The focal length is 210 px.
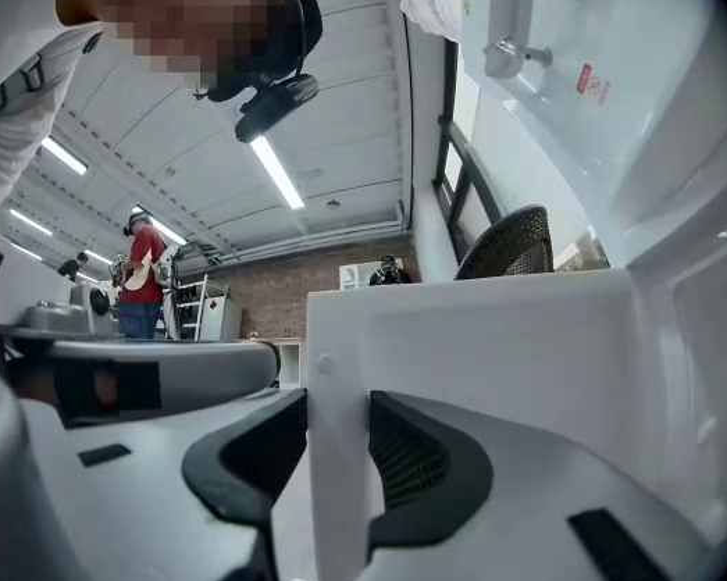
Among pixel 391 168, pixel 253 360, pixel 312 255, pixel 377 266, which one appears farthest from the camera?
pixel 312 255

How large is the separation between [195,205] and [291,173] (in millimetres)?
1835

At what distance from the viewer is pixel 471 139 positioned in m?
1.458

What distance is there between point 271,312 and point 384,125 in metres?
3.365

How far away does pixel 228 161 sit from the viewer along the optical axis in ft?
7.246

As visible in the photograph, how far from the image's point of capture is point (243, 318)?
11.912ft

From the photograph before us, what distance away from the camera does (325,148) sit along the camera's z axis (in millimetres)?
2296

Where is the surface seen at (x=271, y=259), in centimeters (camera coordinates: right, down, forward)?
(-184.0, -63.9, 396.0)

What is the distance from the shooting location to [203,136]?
1.779m

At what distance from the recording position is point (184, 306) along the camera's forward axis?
128.51 inches

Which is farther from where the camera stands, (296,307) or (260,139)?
(296,307)

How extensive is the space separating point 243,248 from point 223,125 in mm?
2804

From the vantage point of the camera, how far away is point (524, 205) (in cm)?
106.7

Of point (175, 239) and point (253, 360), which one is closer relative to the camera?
point (253, 360)

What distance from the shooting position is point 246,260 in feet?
12.937

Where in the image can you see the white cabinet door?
(496, 346)

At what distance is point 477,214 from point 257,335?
3594 mm

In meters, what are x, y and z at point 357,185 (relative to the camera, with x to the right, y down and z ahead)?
(-0.064, -1.561, 2.938)
